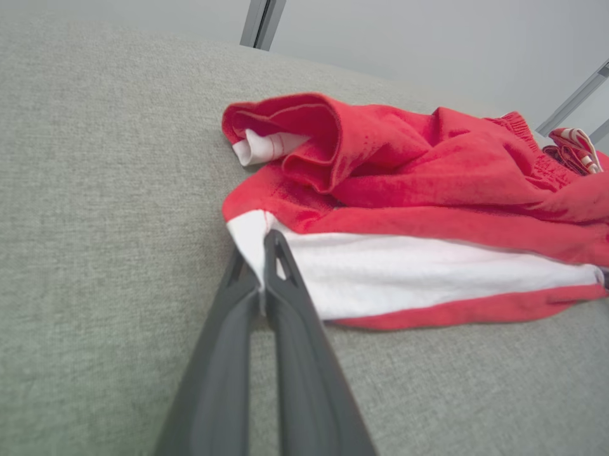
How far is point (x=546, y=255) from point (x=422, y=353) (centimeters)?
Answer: 10.9
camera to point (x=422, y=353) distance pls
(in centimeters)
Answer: 13.2
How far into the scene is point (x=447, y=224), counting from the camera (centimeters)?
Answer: 15.4
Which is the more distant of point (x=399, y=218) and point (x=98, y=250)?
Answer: point (x=399, y=218)
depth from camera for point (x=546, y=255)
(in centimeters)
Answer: 18.7
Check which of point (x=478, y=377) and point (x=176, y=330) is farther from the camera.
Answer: point (x=478, y=377)
